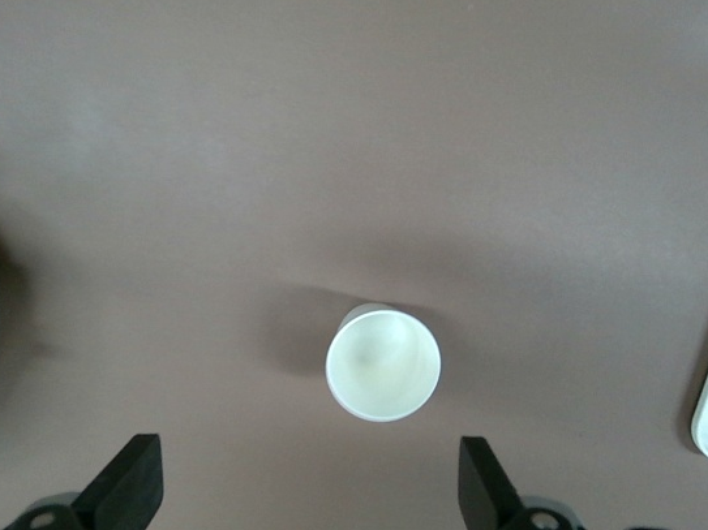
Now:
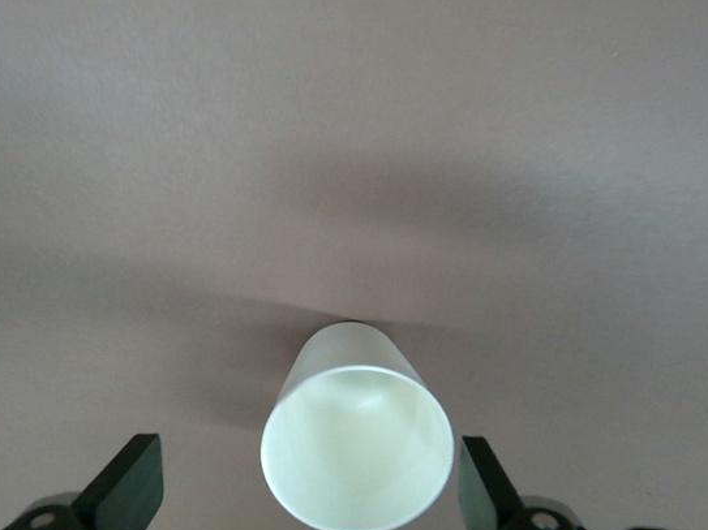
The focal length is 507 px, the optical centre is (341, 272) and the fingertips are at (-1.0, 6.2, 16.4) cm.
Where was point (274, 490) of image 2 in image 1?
[332, 389]
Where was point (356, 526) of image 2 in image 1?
[381, 414]
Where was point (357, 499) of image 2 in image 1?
[381, 401]
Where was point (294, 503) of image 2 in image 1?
[343, 397]
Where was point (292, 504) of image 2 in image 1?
[342, 397]
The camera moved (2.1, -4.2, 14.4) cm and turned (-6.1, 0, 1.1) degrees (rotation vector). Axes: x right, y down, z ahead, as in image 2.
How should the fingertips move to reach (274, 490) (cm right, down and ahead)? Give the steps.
In image 1: (332, 389)
Lens distortion: small
Without the rotation = (332, 389) rotated by (6.1, 0, -1.1) degrees = (334, 333)
Disparity in y = 333 - 490 = -157 px
Pixels from centre = 333 - 272 = 61 px
Depth = (focal length * move down - pixels from centre * move ahead) / disparity = (507 * (-4.2) - 61 * 14.4) / (-157) = (-2129.4 - 878.4) / (-157) = -3007.8 / (-157) = 19.2 cm
Right of the camera = (x - centre x) * depth / focal length = (274 - 341) * 19.2 / 507 = -2.5 cm
Down from the camera = (y - centre y) * depth / focal length = (490 - 272) * 19.2 / 507 = 8.3 cm
Offset = (right, down, depth) - fingertips = (-2.5, 8.3, 19.2) - (-1.0, 6.2, 16.4) = (-1.5, 2.1, 2.8) cm
Between the fingers? no
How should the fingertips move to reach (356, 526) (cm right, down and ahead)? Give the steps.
In image 1: (381, 414)
Lens distortion: small
Without the rotation = (381, 414) rotated by (6.1, 0, -1.1) degrees = (382, 357)
Disparity in y = 357 - 526 = -169 px
Pixels from centre = 357 - 272 = 85 px
Depth = (focal length * move down - pixels from centre * move ahead) / disparity = (507 * (-4.2) - 85 * 14.4) / (-169) = (-2129.4 - 1224) / (-169) = -3353.4 / (-169) = 19.8 cm
Right of the camera = (x - centre x) * depth / focal length = (356 - 341) * 19.8 / 507 = 0.6 cm
Down from the camera = (y - centre y) * depth / focal length = (526 - 272) * 19.8 / 507 = 9.9 cm
Offset = (right, down, depth) - fingertips = (0.6, 9.9, 19.8) - (-1.0, 6.2, 16.4) = (1.6, 3.7, 3.4) cm
Between the fingers? no
